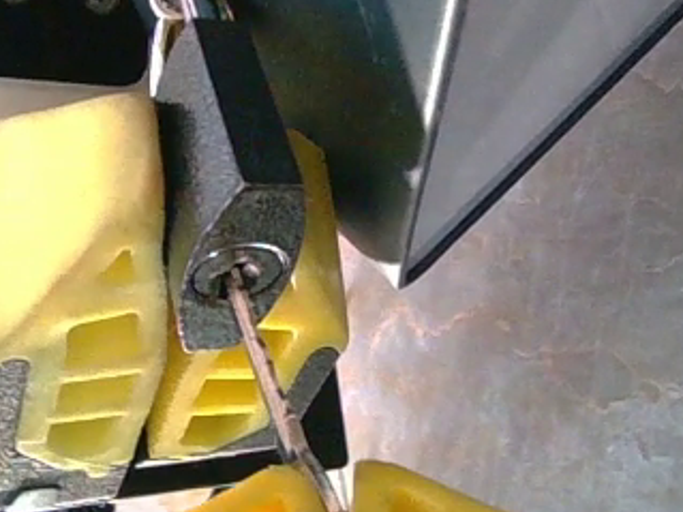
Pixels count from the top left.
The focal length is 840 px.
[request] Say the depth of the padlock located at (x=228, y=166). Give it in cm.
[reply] Approximately 9.1 cm
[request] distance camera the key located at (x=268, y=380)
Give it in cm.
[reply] Approximately 9.8 cm
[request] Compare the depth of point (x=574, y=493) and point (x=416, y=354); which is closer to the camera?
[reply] Point (x=574, y=493)
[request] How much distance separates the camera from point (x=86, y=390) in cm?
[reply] Approximately 11.6 cm
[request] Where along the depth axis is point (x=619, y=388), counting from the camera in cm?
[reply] Approximately 23.4 cm
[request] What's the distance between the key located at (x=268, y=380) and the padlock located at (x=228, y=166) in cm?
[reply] Approximately 2.5 cm
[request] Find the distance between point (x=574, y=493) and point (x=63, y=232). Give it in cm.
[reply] Approximately 19.5 cm
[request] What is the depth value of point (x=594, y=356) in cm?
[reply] Approximately 25.0 cm
